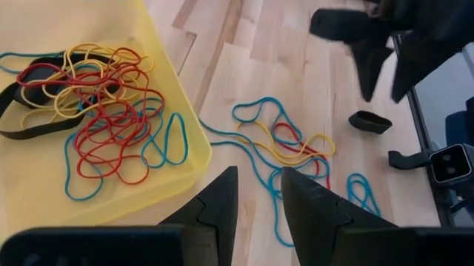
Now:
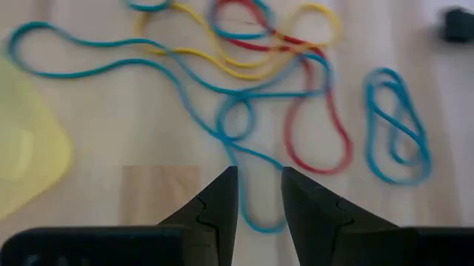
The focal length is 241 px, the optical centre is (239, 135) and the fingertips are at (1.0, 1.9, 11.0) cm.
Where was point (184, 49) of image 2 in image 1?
[258, 143]
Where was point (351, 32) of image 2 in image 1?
[341, 152]
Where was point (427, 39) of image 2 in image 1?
[382, 163]
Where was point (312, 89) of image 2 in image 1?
[319, 175]
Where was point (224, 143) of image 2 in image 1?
[271, 192]
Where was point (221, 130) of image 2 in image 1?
[270, 185]
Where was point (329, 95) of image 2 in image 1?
[327, 180]
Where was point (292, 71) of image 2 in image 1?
[309, 164]
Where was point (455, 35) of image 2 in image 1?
[394, 164]
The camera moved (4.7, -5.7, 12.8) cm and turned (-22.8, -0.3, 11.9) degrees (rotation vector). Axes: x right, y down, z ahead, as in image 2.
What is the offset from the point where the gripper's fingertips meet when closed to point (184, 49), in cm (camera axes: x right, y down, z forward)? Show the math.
Match in image 1: (258, 143)
Lens distortion: small
Without the rotation = (258, 143) rotated by (22.8, 0.3, -11.9) degrees = (251, 39)
Disparity in x = 251 - 184 = 67 px
Pixels from centre = 251 - 239 = 12 px
Depth = (focal length · move right - pixels from centre · move ahead) / disparity = (241 · 4.7 - 12 · 12.8) / 67 = (1132.7 - 153.6) / 67 = 979.1 / 67 = 14.6 cm
Right of the camera = (x - centre x) · depth / focal length = (184 - 239) · 14.6 / 241 = -3.3 cm
Down from the camera = (y - centre y) · depth / focal length = (49 - 135) · 14.6 / 241 = -5.2 cm
Offset = (right, down, depth) - fingertips = (-3.3, -5.2, 14.6) - (1.0, 1.9, 11.0) = (-4.3, -7.1, 3.6) cm
Is that point where the fingertips would close? no
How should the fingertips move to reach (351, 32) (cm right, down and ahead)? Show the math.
Match in image 1: (341, 152)
Lens distortion: small, but there's too little parallax to triangulate reliably
Estimated depth ≈ 16.4 cm
Right of the camera = (x - centre x) · depth / focal length = (351 - 239) · 16.4 / 241 = 7.6 cm
Down from the camera = (y - centre y) · depth / focal length = (32 - 135) · 16.4 / 241 = -7.0 cm
Offset = (right, down, depth) - fingertips = (7.6, -7.0, 16.4) - (1.0, 1.9, 11.0) = (6.6, -8.9, 5.4) cm
Is that point where the fingertips would close? no
